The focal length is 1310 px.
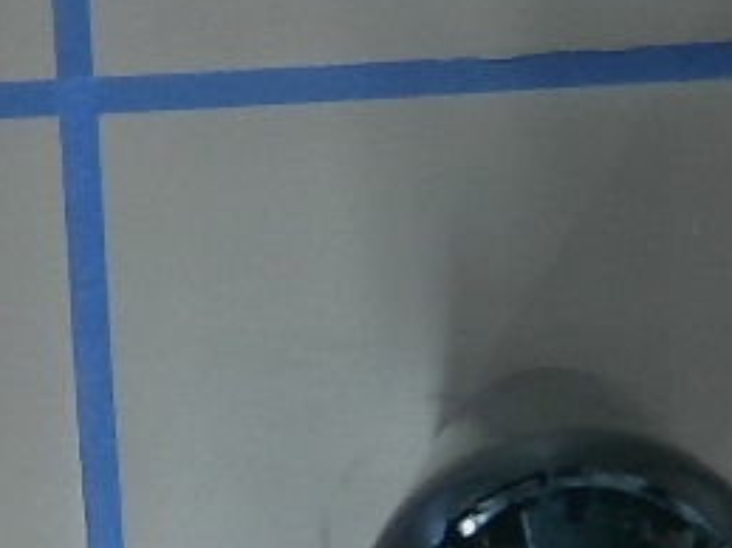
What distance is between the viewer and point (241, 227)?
35.3 cm

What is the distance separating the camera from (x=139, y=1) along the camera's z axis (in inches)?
13.96

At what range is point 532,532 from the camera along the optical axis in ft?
0.600

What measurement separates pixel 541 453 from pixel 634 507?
0.65 inches

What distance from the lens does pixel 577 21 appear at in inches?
13.53

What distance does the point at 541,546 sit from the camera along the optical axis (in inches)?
7.13

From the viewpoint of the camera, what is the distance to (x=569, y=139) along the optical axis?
344 millimetres

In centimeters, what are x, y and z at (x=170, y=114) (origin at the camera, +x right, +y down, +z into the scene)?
(-5.1, -4.2, 35.4)

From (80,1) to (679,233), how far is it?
0.170 metres

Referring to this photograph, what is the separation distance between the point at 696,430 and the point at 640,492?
0.535 feet

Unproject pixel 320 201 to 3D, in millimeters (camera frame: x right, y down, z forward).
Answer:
(-12, -19, 351)

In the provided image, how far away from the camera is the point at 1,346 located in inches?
14.13

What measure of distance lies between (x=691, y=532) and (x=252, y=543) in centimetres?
18.9

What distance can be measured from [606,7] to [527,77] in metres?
0.028

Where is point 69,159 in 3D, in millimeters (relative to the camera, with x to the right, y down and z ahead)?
(-78, -30, 357)

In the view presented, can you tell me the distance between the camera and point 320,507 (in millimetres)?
352

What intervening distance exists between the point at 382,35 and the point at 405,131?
0.085ft

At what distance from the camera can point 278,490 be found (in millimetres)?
353
